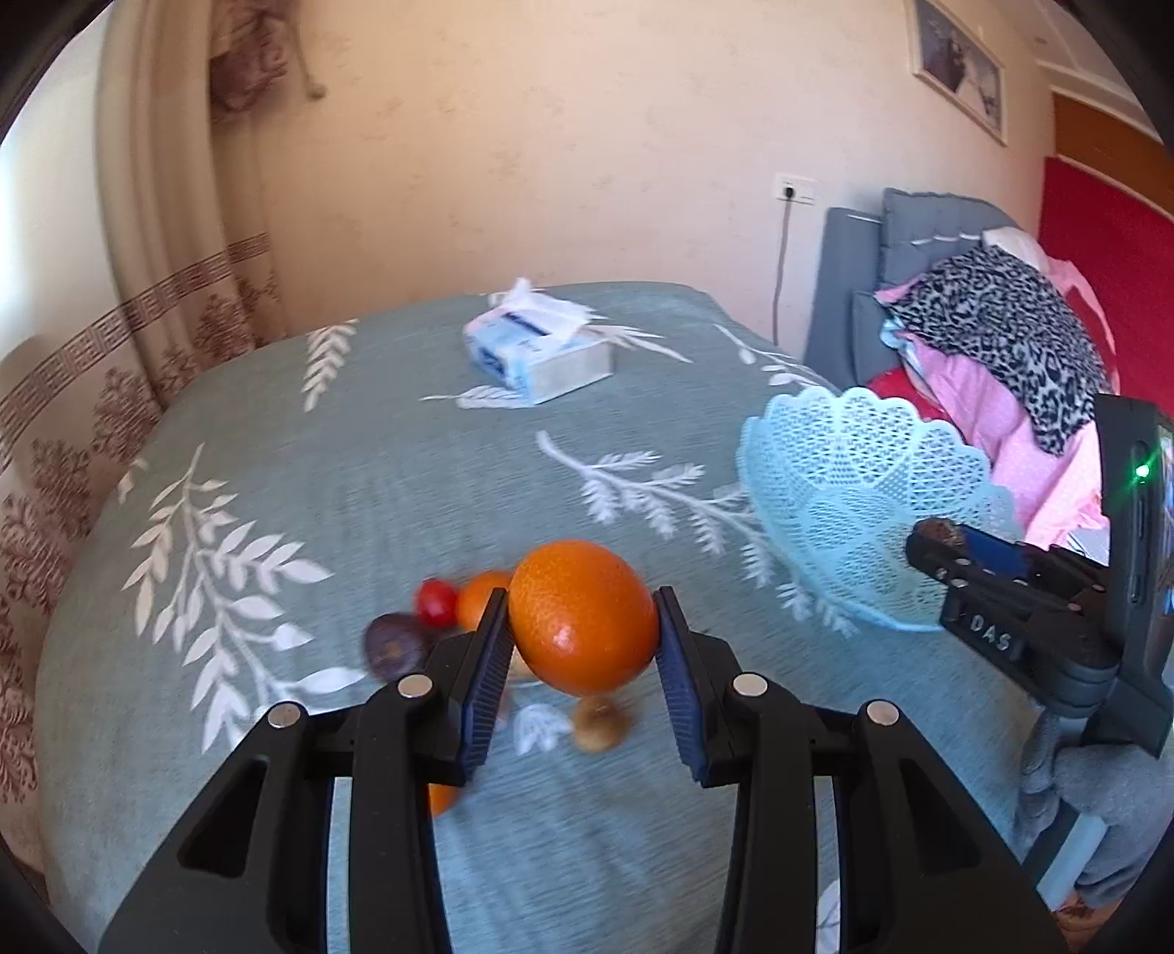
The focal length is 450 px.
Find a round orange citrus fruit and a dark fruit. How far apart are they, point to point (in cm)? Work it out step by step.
Round orange citrus fruit: pixel (580, 607), depth ≈ 9.6 cm
Dark fruit: pixel (397, 643), depth ≈ 20.0 cm
Offset across the image ≈ 10.4 cm
Depth offset = 20.0 − 9.6 = 10.4 cm
Straight-line distance = √(offset across the image² + depth offset²) = √(10.4² + 10.4²) = 14.7 cm
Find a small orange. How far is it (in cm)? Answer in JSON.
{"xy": [470, 591], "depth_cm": 22.1}
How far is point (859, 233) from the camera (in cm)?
116.4
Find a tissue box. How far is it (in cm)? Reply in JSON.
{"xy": [540, 365], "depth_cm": 37.2}
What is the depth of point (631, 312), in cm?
53.9
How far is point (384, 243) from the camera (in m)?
0.92
